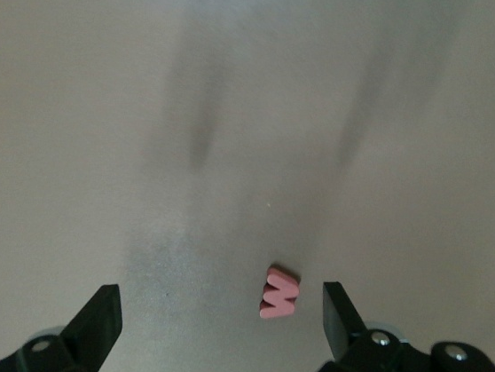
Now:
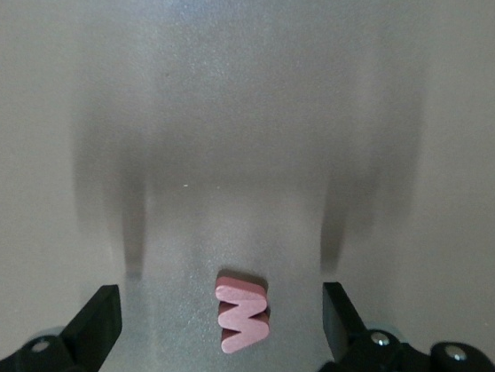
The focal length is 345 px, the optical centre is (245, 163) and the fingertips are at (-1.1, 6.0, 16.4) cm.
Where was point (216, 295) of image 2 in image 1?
[267, 279]
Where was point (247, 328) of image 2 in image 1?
[280, 305]
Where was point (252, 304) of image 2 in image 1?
[288, 291]
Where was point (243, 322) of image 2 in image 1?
[279, 300]
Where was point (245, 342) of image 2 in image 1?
[276, 313]
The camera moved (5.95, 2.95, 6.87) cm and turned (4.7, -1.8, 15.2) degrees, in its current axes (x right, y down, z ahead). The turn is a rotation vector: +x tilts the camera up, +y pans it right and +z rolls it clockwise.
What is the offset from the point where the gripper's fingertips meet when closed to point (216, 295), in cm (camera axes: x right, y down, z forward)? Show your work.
In image 1: (267, 279)
Lens distortion: small
With the camera's turn undone = (267, 279) rotated by (-4.7, 1.8, -15.2) degrees = (313, 300)
Parallax in x = 313 - 216 = 97 px
Pixels from centre = 313 - 245 = 68 px
Depth = (focal length × move right - pixels from centre × move ahead) / parallax = (345 × 5.95 - 68 × 6.87) / 97 = (2052.75 - 467.16) / 97 = 1585.59 / 97 = 16.3 cm
Right of the camera = (x - centre x) × depth / focal length = (216 - 245) × 16.3 / 345 = -1.4 cm
Down from the camera = (y - centre y) × depth / focal length = (295 - 163) × 16.3 / 345 = 6.2 cm
Offset = (right, down, depth) - fingertips = (-1.4, 6.2, 16.3) - (-1.1, 6.0, 16.4) = (-0.3, 0.2, -0.1) cm
Between the fingers? yes
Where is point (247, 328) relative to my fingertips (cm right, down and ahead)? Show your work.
In image 1: (280, 305)
Lens distortion: small
With the camera's turn undone = (280, 305) rotated by (-4.7, 1.8, -15.2) degrees = (334, 323)
Parallax in x = 334 - 247 = 87 px
Pixels from centre = 334 - 245 = 89 px
Depth = (focal length × move right - pixels from centre × move ahead) / parallax = (345 × 5.95 - 89 × 6.87) / 87 = (2052.75 - 611.43) / 87 = 1441.32 / 87 = 16.6 cm
Right of the camera ≈ 0.1 cm
Down from the camera ≈ 8.1 cm
Offset = (right, down, depth) - fingertips = (0.1, 8.1, 16.6) - (-1.1, 6.0, 16.4) = (1.2, 2.1, 0.2) cm
Between the fingers? no
